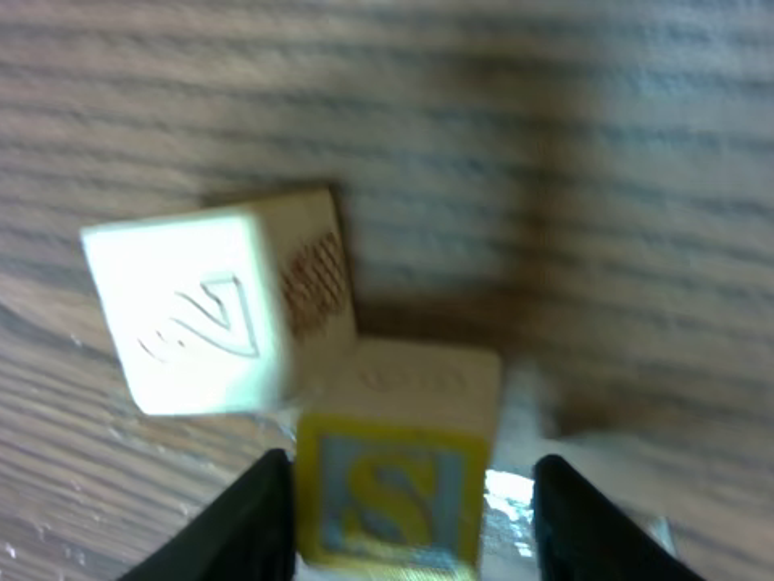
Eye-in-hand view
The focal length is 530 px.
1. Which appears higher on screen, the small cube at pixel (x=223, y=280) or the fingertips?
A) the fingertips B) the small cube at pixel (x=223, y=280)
B)
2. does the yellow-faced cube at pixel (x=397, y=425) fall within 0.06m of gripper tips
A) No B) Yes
B)
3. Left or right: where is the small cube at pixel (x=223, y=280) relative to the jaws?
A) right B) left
B)
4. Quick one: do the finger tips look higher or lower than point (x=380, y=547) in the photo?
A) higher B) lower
A)
